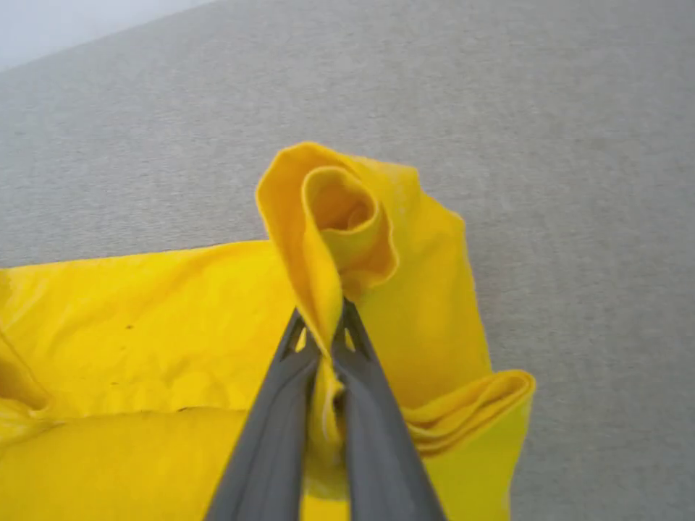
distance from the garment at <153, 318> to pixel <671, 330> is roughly 24cm
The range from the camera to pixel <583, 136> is 20cm.
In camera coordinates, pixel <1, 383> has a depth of 17cm.
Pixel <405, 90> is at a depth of 22cm.
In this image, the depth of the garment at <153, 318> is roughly 17cm.
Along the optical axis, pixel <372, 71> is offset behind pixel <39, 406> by 6cm.
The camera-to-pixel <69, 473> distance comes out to 16cm.
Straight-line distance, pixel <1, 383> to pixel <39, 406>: 3cm.
